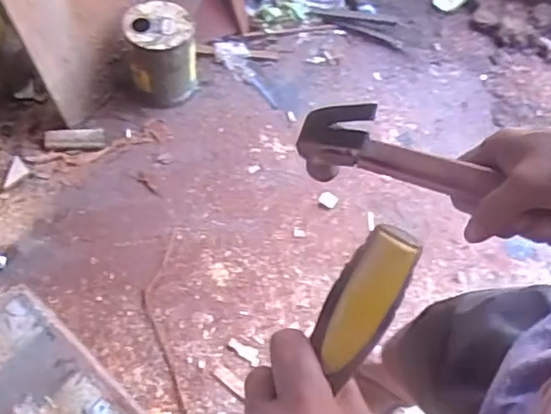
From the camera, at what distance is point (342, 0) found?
1817 millimetres

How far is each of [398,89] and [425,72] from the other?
0.335ft

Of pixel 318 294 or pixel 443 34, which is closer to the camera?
pixel 318 294

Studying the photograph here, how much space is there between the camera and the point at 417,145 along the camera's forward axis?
161.3 cm

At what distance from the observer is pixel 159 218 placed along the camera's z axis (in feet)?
4.639

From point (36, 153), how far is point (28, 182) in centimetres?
8.6

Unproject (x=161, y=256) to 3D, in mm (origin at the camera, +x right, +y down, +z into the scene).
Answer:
(-261, 114, 1362)

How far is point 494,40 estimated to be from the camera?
176.7 cm

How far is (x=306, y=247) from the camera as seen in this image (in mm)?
1395

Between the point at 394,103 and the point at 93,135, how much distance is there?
80.4 centimetres

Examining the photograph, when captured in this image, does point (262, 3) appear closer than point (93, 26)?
No

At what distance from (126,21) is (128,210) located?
1.503 ft

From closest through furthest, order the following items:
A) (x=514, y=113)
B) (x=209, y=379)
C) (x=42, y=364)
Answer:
(x=42, y=364) < (x=209, y=379) < (x=514, y=113)

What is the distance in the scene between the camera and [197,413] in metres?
1.204

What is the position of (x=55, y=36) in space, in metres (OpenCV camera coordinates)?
(-0.506, -0.392, 1.367)

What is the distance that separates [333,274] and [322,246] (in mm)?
70

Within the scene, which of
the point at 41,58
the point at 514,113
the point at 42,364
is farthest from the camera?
the point at 514,113

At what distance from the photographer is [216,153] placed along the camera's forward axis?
4.966 ft

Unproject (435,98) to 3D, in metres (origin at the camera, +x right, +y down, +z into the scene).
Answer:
(0.441, -0.298, 1.688)

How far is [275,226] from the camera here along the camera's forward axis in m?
1.423

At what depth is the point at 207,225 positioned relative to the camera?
140.9cm

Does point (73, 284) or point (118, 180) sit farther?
point (118, 180)

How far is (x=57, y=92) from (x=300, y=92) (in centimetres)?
63.2
